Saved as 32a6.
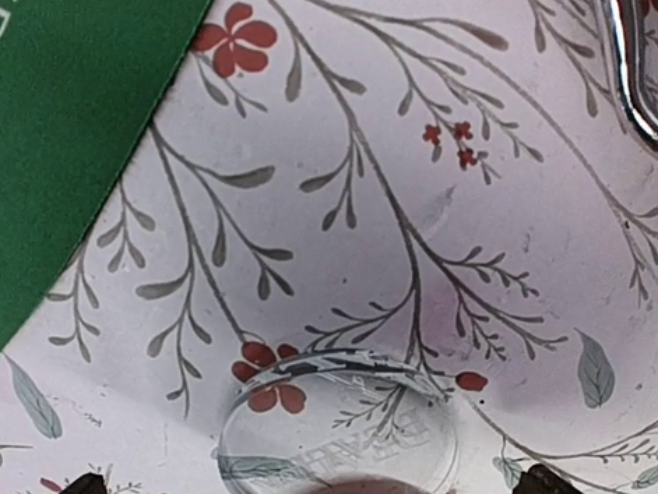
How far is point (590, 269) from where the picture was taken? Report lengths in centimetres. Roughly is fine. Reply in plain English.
About 10 cm from the camera.
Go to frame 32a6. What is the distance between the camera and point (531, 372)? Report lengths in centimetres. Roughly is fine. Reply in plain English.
The camera is 11 cm from point (531, 372).
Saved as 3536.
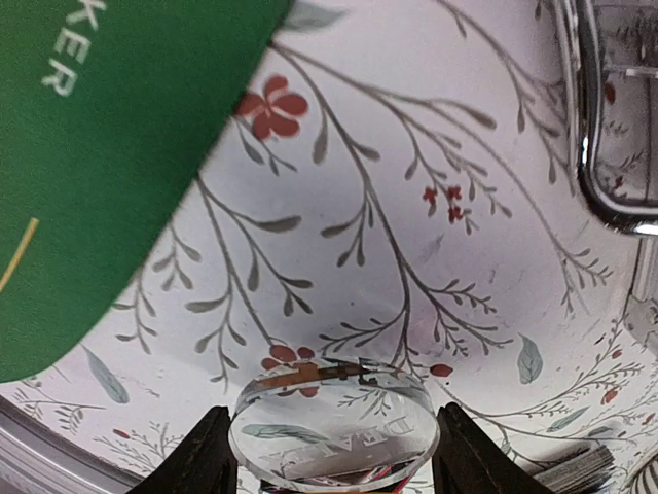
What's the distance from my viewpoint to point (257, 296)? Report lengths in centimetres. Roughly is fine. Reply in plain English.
I'd say 9 cm.
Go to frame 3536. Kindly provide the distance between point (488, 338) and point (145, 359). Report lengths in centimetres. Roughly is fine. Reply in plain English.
Just about 11 cm.
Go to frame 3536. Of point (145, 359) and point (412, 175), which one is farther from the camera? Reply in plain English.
Probably point (145, 359).
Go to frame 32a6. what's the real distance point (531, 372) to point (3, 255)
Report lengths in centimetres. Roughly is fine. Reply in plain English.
About 13 cm.
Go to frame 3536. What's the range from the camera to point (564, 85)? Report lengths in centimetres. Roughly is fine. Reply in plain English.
Close to 7 cm.
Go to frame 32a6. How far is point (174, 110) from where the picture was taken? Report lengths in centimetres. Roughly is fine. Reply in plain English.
Looks like 9 cm.
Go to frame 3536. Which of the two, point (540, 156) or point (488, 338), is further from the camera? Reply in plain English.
Point (488, 338) is the more distant one.
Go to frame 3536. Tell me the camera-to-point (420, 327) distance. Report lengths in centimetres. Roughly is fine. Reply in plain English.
I'd estimate 10 cm.
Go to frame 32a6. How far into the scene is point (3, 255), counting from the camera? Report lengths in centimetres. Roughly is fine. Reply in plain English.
10 cm.
